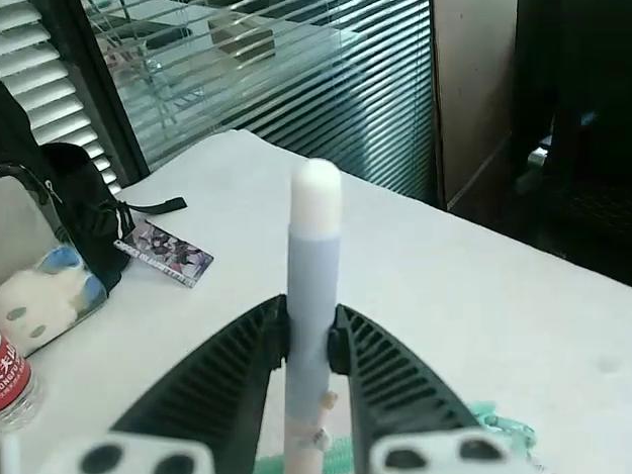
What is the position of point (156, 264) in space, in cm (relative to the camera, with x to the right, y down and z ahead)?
(-17.2, 2.9, 49.7)

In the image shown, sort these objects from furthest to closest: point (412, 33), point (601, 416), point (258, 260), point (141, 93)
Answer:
1. point (412, 33)
2. point (141, 93)
3. point (258, 260)
4. point (601, 416)

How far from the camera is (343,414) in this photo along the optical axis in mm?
372

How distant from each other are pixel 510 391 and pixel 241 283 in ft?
0.917

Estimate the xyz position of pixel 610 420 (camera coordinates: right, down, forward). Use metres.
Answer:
(0.224, 0.140, 0.341)

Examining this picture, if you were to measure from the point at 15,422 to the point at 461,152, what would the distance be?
1.006 meters

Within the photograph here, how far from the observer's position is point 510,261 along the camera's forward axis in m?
0.467

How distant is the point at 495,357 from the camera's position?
39.3 centimetres

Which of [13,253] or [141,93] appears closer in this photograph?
[13,253]

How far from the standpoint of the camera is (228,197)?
60.8 centimetres

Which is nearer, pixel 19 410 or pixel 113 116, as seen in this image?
pixel 19 410

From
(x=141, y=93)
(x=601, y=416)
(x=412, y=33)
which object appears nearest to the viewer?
(x=601, y=416)

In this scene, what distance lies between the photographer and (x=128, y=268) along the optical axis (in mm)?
530

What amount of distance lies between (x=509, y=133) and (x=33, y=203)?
119.6cm

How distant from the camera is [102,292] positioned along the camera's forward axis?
0.479 metres

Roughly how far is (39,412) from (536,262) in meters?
0.488

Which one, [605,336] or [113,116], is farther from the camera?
[113,116]

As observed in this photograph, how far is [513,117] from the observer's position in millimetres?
1259

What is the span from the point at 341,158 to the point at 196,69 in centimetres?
36.1

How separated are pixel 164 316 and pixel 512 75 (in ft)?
3.615

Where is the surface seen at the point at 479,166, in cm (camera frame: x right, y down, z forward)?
(43.2, -18.7, 119.5)

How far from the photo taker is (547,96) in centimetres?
127.4

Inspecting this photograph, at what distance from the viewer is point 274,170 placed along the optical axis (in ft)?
2.105
